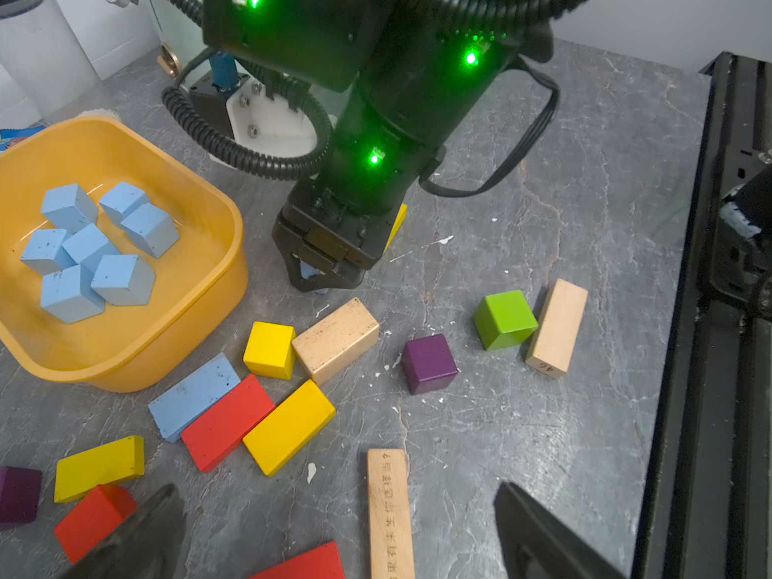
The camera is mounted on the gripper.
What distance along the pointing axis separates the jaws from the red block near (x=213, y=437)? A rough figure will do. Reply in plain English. Projected onto the approach axis, the distance from the fingertips to the red block near (x=213, y=437) comes to 100 mm.
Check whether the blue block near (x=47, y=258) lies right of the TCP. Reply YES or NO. NO.
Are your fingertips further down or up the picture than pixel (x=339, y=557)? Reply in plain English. The fingertips are further up in the picture.
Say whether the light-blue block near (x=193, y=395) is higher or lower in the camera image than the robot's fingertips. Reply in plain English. The light-blue block near (x=193, y=395) is higher in the camera image.
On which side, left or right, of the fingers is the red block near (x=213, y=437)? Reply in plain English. Relative to the gripper, the red block near (x=213, y=437) is on the left.
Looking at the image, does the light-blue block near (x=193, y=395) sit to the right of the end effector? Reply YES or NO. NO.
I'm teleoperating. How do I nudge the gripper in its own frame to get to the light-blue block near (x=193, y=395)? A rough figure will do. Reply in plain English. The TCP reaches the light-blue block near (x=193, y=395) after a tool-frame translation of 103 mm left, 76 mm down and 122 mm forward.
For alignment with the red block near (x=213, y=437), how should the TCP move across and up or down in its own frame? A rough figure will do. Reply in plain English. To line the gripper up with the red block near (x=213, y=437) in its own frame, it should move 84 mm left and 89 mm down.
